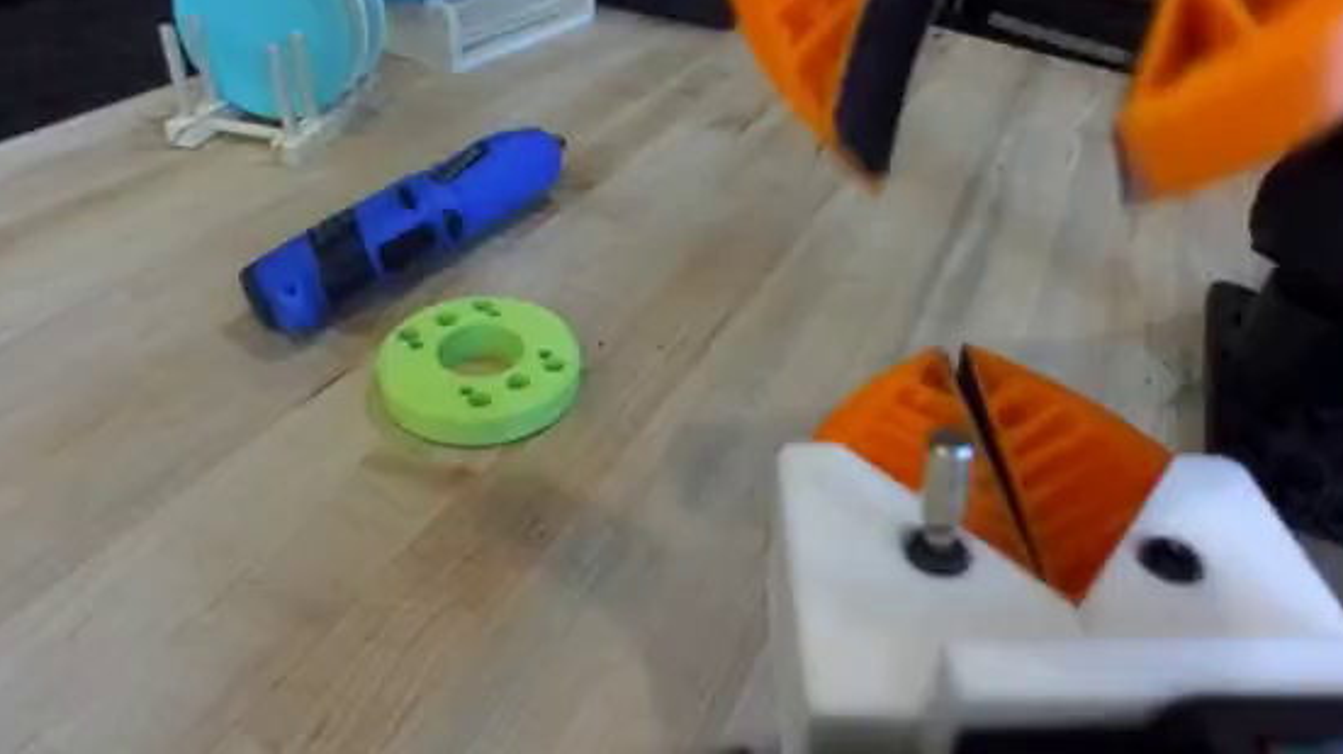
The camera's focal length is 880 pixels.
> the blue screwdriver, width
4.6 cm
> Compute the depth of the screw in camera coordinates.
14.0 cm
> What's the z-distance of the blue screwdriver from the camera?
44.9 cm
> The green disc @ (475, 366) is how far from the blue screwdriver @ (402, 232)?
8.9 cm
